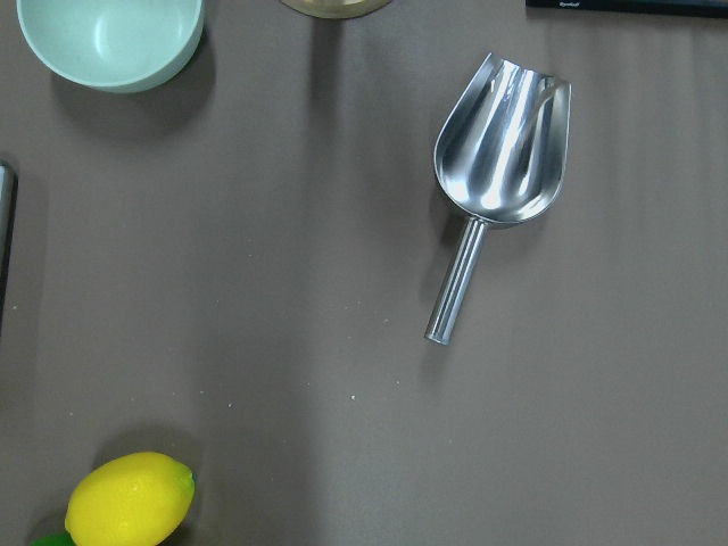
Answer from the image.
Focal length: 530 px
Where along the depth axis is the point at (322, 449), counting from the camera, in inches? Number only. 16.3
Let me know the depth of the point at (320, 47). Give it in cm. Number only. 43.7
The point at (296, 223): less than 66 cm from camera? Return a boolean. true
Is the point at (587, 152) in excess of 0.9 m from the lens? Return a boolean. false
